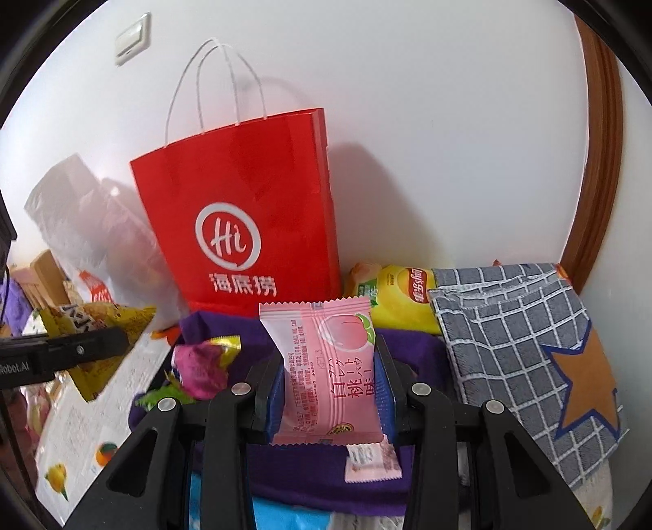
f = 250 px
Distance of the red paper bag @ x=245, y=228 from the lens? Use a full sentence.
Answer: The range from the camera to the red paper bag @ x=245, y=228 is 9.6 inches.
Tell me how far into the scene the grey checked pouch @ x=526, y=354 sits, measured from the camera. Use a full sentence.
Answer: The grey checked pouch @ x=526, y=354 lies at roughly 9.3 inches from the camera.
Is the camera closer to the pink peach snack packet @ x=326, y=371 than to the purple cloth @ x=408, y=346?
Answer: yes
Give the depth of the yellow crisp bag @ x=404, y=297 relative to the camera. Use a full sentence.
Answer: The yellow crisp bag @ x=404, y=297 has a depth from the camera of 12.7 inches.
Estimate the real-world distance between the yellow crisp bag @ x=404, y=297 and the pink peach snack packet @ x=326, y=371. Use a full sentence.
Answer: A string stretched from the yellow crisp bag @ x=404, y=297 to the pink peach snack packet @ x=326, y=371 would measure 9.7 inches.
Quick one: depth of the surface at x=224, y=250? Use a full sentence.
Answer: The distance from the camera to the surface at x=224, y=250 is 10.5 inches.
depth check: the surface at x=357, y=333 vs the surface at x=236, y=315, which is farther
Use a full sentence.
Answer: Between the surface at x=357, y=333 and the surface at x=236, y=315, the more distant from the lens is the surface at x=236, y=315.
